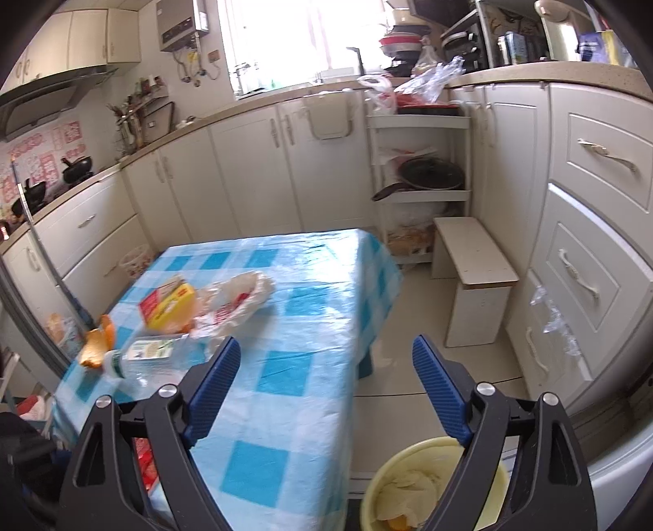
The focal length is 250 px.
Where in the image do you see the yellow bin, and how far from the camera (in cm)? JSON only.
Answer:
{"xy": [392, 470], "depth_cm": 28.1}

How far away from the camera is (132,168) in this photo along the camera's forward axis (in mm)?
1107

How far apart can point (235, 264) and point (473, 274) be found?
0.556 m

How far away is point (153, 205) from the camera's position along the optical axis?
1.253 meters

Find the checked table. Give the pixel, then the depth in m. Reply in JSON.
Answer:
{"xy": [286, 327], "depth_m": 0.303}

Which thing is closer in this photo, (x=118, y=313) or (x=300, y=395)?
(x=300, y=395)

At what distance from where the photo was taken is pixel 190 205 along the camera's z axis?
124.5 centimetres

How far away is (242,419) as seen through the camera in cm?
20.5

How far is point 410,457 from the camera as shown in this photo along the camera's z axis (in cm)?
29.2

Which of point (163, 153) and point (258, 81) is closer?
point (163, 153)

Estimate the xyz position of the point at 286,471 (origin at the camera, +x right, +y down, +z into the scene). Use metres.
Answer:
(-0.033, 0.161, 0.157)

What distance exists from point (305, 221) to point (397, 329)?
70.7 cm

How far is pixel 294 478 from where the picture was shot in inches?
5.94

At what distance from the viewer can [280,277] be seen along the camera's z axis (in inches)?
15.34

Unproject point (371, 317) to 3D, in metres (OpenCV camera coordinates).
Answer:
(0.096, 0.093, 0.532)

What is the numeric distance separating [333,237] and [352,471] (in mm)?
537

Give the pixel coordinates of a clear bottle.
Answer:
(139, 360)

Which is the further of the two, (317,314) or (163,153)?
(163,153)

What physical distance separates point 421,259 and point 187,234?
4.336ft

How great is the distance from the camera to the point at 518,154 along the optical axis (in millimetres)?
437
